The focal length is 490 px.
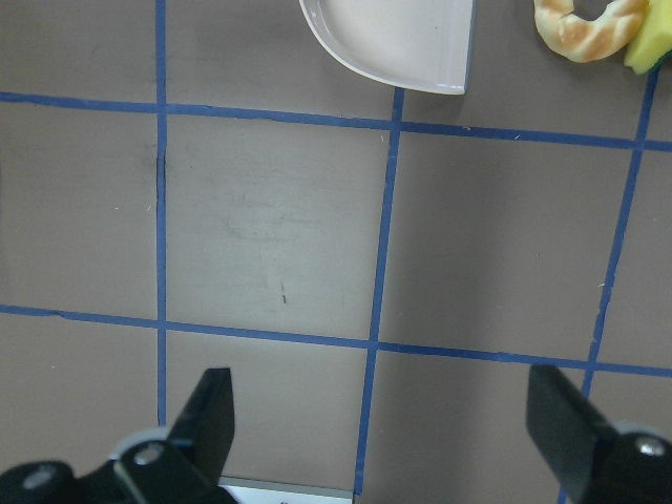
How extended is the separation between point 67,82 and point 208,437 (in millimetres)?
503

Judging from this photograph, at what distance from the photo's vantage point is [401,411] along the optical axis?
56.0cm

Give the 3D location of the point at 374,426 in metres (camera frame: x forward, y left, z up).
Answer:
(0.566, -0.034, -0.203)

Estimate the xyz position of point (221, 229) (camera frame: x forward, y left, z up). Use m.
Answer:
(0.523, 0.132, 0.023)

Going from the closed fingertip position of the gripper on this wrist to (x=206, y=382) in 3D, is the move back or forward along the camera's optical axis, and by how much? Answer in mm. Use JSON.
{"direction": "back", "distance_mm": 29}

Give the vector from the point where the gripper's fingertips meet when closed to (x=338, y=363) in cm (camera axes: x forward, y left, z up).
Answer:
(39.2, 1.8, -8.8)

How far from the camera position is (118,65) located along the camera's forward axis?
491mm

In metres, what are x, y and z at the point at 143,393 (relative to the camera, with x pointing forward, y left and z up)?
(0.573, 0.235, -0.167)

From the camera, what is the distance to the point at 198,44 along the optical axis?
0.482 metres

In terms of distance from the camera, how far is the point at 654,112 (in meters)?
0.474

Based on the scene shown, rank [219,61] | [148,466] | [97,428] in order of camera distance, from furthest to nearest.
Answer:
[97,428] → [219,61] → [148,466]

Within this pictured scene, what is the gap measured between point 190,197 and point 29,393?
316mm

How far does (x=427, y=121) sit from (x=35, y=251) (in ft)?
1.465

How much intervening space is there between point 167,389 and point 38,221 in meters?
0.234

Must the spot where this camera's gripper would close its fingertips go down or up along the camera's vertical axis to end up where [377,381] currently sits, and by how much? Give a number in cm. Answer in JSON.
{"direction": "down", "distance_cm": 10.9}

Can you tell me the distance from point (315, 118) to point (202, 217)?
0.159 m

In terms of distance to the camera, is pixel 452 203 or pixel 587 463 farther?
pixel 452 203

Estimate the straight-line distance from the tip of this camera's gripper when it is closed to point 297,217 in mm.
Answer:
369

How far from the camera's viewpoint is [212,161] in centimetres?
50.7

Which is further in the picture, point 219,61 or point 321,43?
point 219,61

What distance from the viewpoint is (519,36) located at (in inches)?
18.36

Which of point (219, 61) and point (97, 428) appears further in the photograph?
point (97, 428)

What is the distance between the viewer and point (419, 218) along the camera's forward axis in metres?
0.509

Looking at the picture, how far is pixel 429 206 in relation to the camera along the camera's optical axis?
1.659 feet

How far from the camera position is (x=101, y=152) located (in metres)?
0.511

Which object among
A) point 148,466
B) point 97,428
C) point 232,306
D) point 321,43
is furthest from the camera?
point 97,428

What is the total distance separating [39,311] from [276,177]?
0.316m
